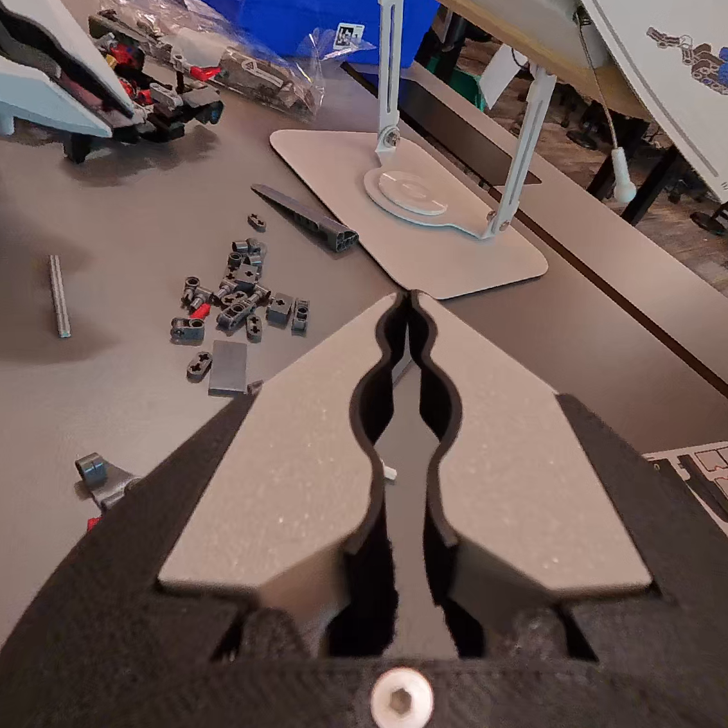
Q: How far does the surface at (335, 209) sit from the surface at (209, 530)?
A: Around 13.6 inches.
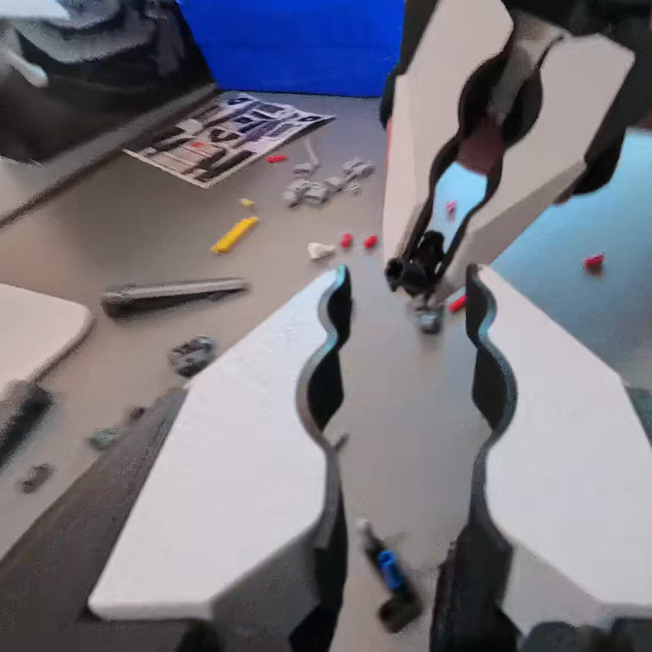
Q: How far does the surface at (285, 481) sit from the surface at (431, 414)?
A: Around 7.3 inches.
